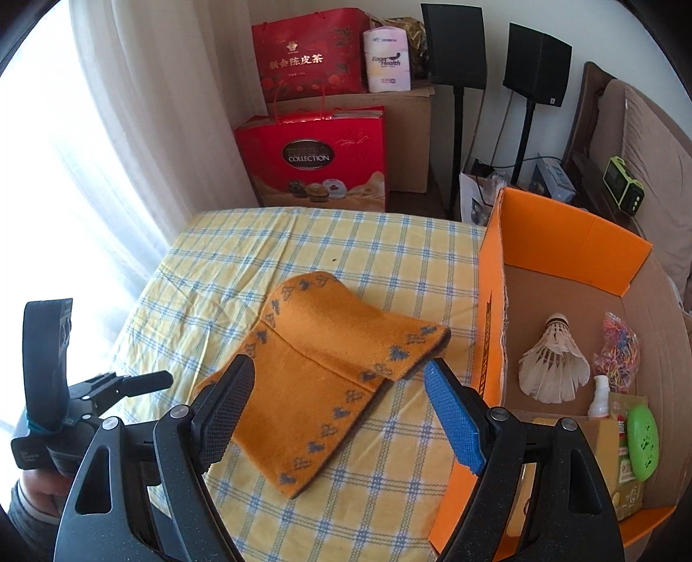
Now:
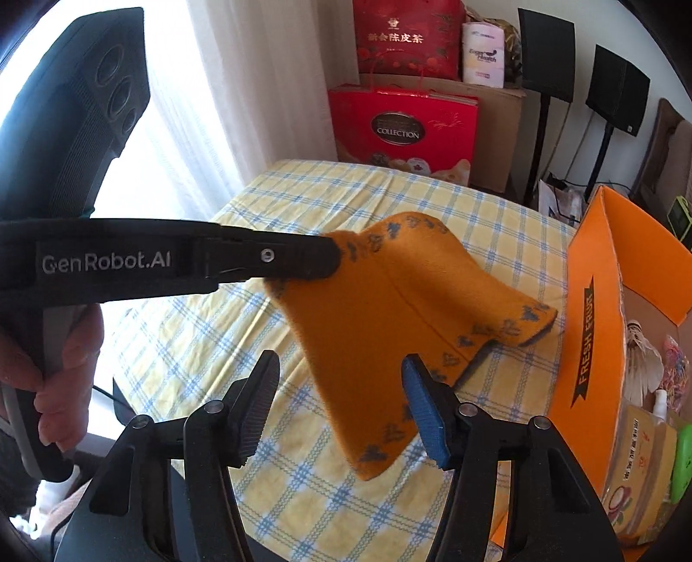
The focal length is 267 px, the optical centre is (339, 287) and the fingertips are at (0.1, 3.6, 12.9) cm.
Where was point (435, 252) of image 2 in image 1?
[326, 308]
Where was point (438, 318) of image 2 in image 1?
[336, 361]
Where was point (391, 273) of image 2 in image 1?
[290, 337]
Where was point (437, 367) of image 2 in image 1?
[340, 405]
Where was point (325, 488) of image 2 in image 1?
[274, 510]
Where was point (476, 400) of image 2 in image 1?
[386, 424]
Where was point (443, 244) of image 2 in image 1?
[333, 298]
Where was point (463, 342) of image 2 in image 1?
[366, 377]
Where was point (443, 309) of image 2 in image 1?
[337, 353]
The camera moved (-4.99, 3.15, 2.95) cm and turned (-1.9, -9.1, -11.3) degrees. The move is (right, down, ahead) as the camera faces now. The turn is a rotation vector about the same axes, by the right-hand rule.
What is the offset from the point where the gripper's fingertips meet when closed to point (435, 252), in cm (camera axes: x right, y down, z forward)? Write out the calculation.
Match in image 1: (326, 308)
Lens distortion: too large to triangulate
Depth by eye ≈ 17.1 cm
Right of the camera ≈ 6.5 cm
Down from the camera ≈ -2.3 cm
From the fingertips = (right, down, depth) - fingertips = (6.5, -2.3, 17.1) - (0.1, 3.6, 12.9) = (6.4, -5.9, 4.2) cm
Between the fingers? no
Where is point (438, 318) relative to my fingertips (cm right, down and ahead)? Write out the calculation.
Match in image 1: (336, 361)
Lens distortion: too large to triangulate
Depth by eye ≈ 17.7 cm
Right of the camera ≈ 7.0 cm
Down from the camera ≈ 2.2 cm
From the fingertips = (right, down, depth) - fingertips = (7.0, 2.2, 17.7) - (0.1, 3.6, 12.9) = (6.9, -1.4, 4.8) cm
Between the fingers? no
